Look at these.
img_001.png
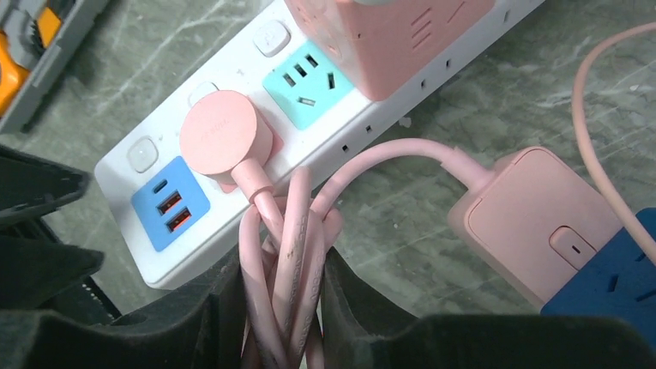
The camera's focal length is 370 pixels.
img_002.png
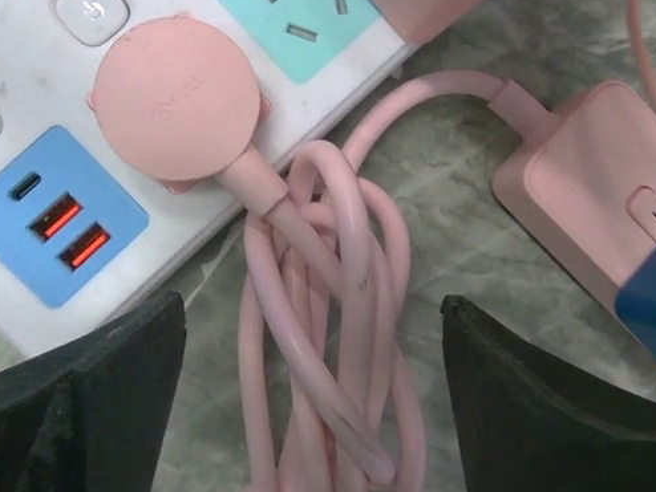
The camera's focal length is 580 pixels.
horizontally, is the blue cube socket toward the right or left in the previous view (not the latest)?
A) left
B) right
A
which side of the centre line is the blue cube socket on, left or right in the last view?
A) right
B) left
B
